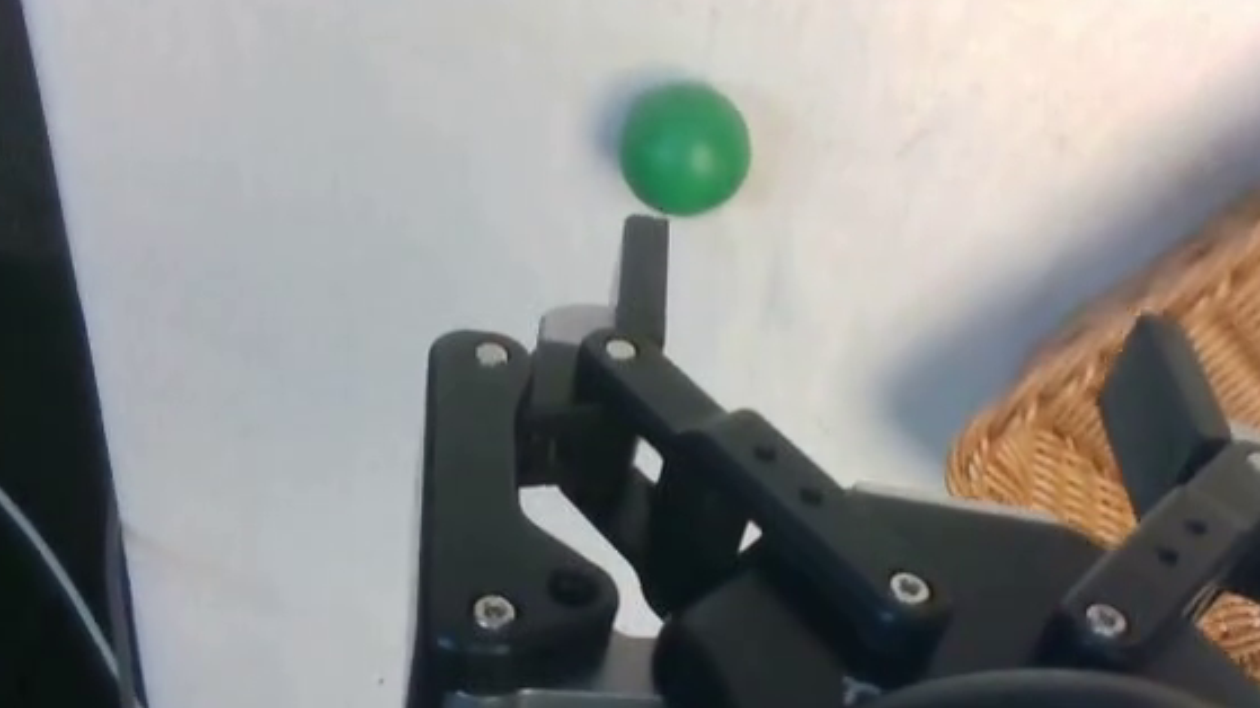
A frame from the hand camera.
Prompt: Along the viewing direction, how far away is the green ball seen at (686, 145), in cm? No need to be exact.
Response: roughly 45 centimetres

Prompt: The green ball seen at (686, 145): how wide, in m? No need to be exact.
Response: roughly 0.04 metres

